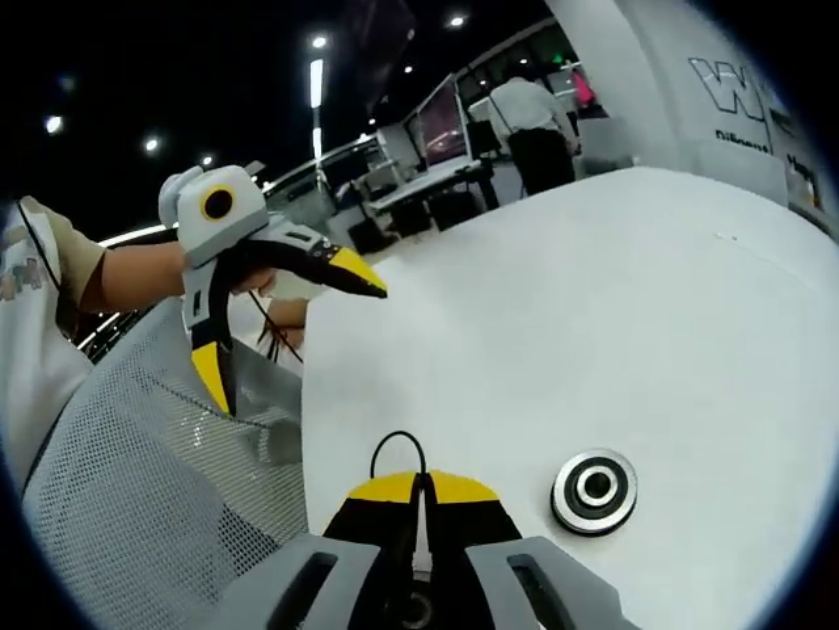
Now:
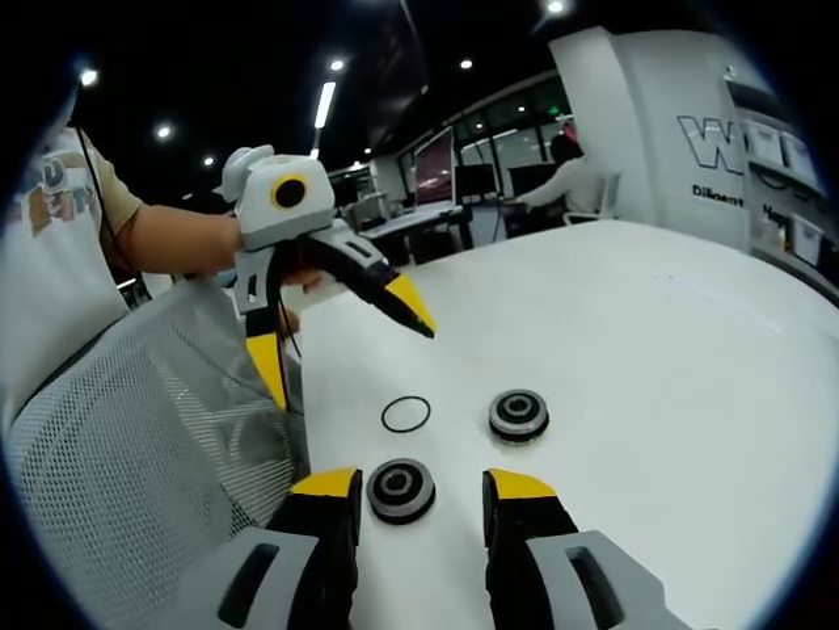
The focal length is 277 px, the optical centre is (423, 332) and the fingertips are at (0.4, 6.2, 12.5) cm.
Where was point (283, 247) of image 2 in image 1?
[225, 256]
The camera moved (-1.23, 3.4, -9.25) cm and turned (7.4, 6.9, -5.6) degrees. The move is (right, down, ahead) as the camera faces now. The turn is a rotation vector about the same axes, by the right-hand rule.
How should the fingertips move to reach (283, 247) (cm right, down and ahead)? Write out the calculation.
In image 1: (225, 256)
Lens distortion: too large to triangulate
Depth by eye ≈ 20.0 cm
Right of the camera ≈ -11.5 cm
Down from the camera ≈ -7.0 cm
Offset = (right, down, depth) - fingertips = (-11.5, -7.0, 20.0) - (0.4, 6.2, 12.5) = (-11.9, -13.2, 7.5) cm
Between the fingers? no
